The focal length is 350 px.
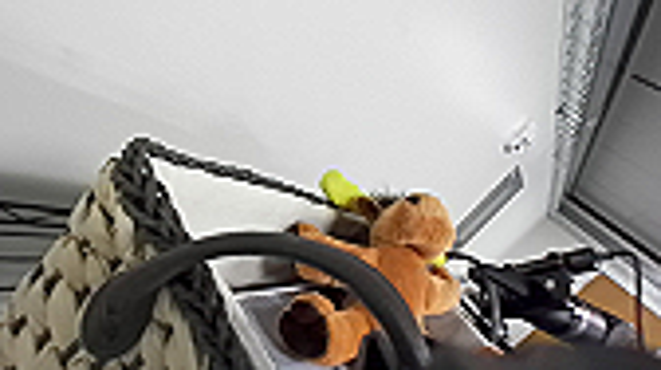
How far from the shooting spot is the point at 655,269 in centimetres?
290.3

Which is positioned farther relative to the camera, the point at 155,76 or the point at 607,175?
the point at 607,175

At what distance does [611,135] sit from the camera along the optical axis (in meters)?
1.906

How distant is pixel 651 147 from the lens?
1.749 m

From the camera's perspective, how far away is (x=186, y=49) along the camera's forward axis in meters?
0.344

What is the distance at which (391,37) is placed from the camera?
0.478 meters

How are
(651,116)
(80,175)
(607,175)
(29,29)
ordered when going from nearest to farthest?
(29,29) → (80,175) → (651,116) → (607,175)

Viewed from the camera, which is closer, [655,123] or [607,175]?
[655,123]

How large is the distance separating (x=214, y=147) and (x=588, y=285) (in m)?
3.603

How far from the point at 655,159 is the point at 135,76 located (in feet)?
7.826

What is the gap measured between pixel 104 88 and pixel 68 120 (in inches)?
1.72

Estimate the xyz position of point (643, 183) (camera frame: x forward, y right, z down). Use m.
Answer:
(2.089, 1.897, -0.071)

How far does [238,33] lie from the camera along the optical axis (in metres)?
0.363

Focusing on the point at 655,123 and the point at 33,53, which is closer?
the point at 33,53

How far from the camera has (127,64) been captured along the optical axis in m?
0.322

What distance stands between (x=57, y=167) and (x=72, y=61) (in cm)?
11.2

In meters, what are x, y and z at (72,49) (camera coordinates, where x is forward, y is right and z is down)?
(0.289, -0.209, -0.121)

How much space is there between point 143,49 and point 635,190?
2883 millimetres

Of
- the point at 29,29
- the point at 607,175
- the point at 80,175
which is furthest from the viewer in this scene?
the point at 607,175

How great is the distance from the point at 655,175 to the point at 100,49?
2.578m

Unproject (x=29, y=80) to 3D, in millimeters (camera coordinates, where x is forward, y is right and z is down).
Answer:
(285, -242, -93)

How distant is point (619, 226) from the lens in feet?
9.794

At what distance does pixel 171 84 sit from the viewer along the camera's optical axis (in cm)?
35.8
